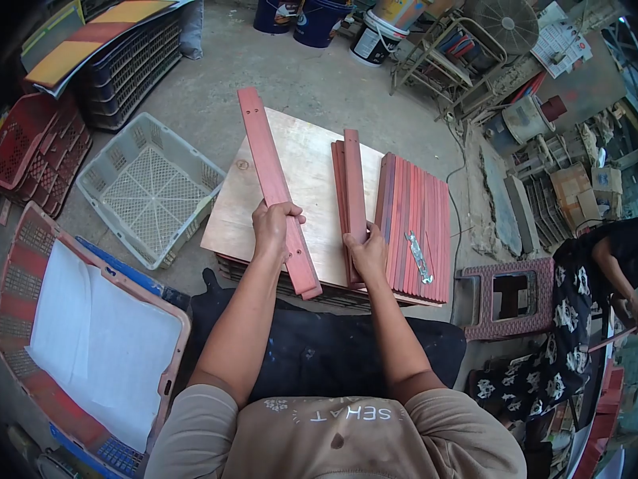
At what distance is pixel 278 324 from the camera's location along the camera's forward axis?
389 millimetres

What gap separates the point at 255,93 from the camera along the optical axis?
1.230 ft

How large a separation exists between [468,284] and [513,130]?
1228 mm

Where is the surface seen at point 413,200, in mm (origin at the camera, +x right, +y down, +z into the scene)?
(247, -103, 609)

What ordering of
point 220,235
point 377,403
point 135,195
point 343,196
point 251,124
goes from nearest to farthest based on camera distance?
point 377,403 → point 251,124 → point 220,235 → point 343,196 → point 135,195

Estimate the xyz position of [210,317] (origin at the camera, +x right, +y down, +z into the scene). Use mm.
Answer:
(-163, 114, 326)

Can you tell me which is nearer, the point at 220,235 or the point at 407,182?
the point at 220,235

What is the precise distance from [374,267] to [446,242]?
320mm

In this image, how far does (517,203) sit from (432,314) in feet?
3.771

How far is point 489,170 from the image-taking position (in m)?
1.331

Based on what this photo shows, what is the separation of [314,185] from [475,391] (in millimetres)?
1185

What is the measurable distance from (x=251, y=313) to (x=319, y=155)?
426 mm

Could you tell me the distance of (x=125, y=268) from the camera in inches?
15.91

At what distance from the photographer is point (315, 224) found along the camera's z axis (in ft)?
1.756

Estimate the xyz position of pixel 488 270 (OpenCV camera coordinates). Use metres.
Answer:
(0.753, 0.135, 0.893)

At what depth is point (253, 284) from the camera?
0.306 m

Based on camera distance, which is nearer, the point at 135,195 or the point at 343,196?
the point at 343,196

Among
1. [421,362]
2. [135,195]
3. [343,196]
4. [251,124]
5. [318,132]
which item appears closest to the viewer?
[421,362]

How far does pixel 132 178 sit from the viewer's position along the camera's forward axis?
2.315 feet

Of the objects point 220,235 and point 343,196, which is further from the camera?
point 343,196

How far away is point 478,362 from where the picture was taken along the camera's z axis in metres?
0.999

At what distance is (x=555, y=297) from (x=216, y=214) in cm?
111.6

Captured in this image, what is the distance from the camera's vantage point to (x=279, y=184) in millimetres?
375
